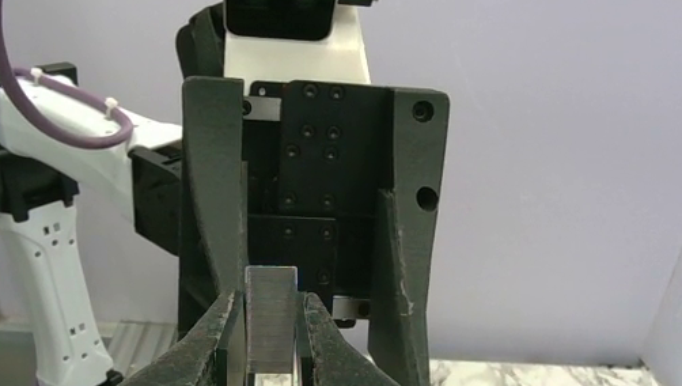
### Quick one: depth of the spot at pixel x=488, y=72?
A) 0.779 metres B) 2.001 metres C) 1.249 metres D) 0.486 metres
A)

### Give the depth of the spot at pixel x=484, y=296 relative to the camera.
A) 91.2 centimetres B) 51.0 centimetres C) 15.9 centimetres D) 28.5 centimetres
A)

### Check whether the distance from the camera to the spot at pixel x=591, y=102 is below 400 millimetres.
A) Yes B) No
B)

